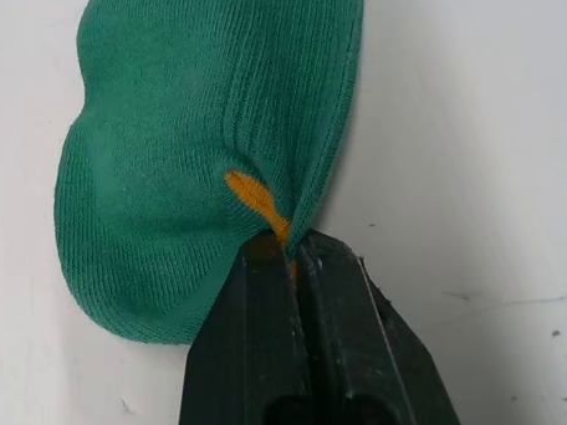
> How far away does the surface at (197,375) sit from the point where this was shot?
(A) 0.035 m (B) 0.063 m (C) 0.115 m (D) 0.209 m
B
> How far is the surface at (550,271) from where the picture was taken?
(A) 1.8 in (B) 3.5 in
B
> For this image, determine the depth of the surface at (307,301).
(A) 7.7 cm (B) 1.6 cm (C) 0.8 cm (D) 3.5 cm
A
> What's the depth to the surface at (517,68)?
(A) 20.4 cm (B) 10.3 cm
B
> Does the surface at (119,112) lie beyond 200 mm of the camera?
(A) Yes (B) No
B
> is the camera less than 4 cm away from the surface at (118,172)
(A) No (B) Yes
A
